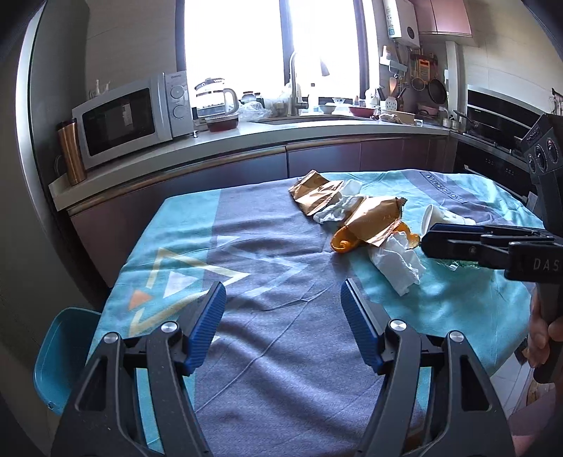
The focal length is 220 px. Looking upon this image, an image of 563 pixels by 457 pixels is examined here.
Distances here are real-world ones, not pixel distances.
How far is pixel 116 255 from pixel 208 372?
2.000 ft

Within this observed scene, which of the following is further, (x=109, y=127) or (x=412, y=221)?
(x=109, y=127)

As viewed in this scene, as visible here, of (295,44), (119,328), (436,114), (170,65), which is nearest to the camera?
(119,328)

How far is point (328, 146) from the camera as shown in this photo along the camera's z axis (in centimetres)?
72.0

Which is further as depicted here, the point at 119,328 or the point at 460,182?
the point at 460,182

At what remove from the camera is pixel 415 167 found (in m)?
1.060

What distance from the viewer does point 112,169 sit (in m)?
0.446

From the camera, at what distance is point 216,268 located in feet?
0.805

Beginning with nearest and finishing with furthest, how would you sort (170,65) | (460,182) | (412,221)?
(412,221) → (460,182) → (170,65)

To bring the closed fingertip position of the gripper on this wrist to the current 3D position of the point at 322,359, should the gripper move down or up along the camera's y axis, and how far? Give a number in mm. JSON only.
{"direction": "down", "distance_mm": 71}

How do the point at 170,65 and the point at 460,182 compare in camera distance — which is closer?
the point at 460,182

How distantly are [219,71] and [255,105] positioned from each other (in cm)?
35.4

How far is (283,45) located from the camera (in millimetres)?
1018

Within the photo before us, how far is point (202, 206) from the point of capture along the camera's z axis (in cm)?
37.7

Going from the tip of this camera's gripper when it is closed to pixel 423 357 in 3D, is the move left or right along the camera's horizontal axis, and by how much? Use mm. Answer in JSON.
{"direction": "right", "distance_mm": 55}

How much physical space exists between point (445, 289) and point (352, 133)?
709mm

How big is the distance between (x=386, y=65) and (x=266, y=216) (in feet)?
5.774

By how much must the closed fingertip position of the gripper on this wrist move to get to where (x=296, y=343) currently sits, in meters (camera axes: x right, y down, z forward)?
(0.012, 0.062, 0.033)

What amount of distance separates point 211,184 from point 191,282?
16.74 inches

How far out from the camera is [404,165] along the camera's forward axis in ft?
3.290

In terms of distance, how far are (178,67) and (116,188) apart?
0.844 metres

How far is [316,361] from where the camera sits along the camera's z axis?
148 millimetres

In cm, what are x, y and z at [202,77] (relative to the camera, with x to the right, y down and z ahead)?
(-45.5, -84.9, 94.8)

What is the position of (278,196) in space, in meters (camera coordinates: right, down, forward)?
(-0.008, -0.058, 0.396)

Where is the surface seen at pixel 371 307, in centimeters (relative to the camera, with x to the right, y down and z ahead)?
(4.0, 3.6, 8.9)

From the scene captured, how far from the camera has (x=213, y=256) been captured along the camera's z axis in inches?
10.33

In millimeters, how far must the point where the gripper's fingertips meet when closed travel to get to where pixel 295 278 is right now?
99
